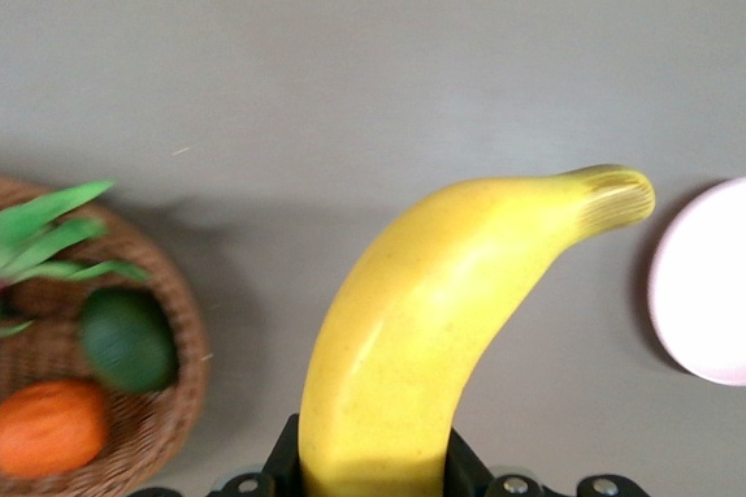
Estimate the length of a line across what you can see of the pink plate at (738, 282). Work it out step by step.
Actual size ≈ 19.6 cm
Opposite edges: (732, 180), (732, 385)
Size in pixels = 385 - 180 = 205 px
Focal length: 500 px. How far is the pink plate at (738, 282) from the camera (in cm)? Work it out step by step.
Depth = focal length × actual size / size in pixels = 500 × 19.6 / 205 = 47.8 cm
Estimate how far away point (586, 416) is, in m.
0.494
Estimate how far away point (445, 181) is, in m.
0.443
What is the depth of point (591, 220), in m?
0.129
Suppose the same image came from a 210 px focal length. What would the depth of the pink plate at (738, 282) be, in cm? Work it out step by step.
Depth = focal length × actual size / size in pixels = 210 × 19.6 / 205 = 20.1 cm
